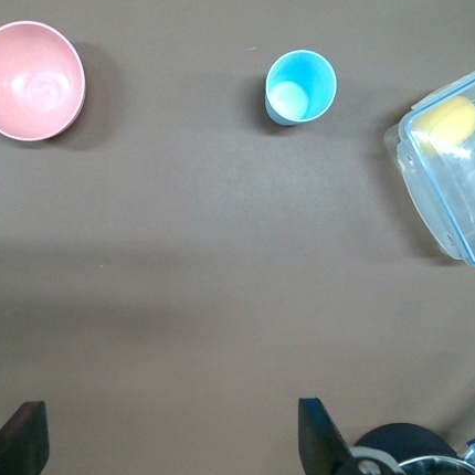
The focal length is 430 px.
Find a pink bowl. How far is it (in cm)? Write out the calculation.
Position in the image: (28, 82)
Edges: (27, 21), (27, 141)
Apparent span = 141 - 21 = 120 px
True span ≈ 13.6 cm
Depth = focal length * true span / apparent span = 430 * 13.6 / 120 = 48.7 cm
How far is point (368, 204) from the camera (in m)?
0.561
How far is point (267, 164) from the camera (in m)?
0.558
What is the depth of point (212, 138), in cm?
55.5
